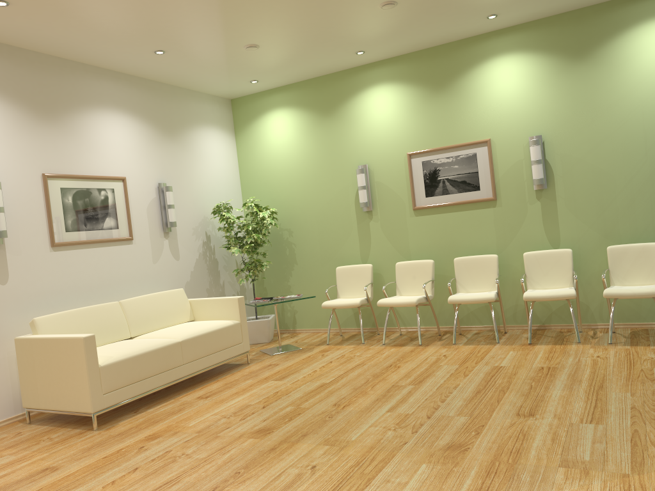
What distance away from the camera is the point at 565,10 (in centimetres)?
590

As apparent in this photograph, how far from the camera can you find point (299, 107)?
752 cm

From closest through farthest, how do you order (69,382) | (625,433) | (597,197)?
1. (625,433)
2. (69,382)
3. (597,197)

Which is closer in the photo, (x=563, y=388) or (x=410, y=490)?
(x=410, y=490)

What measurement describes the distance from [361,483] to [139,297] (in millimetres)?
3626

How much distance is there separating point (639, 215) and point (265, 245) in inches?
182

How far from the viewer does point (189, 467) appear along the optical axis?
3.46 metres

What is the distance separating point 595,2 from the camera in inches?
227

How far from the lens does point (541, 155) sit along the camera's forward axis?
19.9 feet

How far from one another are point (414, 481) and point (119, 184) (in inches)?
181

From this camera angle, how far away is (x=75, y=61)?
5784 millimetres

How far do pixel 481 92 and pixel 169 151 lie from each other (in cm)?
372

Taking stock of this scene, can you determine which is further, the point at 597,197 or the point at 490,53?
the point at 490,53

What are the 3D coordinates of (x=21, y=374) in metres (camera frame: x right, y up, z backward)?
(-2.57, -1.08, -4.77)

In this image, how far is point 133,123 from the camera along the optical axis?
6398 mm

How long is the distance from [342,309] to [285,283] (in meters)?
0.92

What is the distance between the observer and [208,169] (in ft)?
24.6

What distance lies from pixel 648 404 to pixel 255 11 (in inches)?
171

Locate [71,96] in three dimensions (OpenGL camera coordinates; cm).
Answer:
(-258, 150, -571)

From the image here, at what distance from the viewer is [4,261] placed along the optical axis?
4953mm

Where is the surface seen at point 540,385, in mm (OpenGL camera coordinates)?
(1620, -1061, -4308)

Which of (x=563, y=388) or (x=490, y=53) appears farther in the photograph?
(x=490, y=53)

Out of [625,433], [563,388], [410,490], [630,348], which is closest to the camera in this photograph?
[410,490]
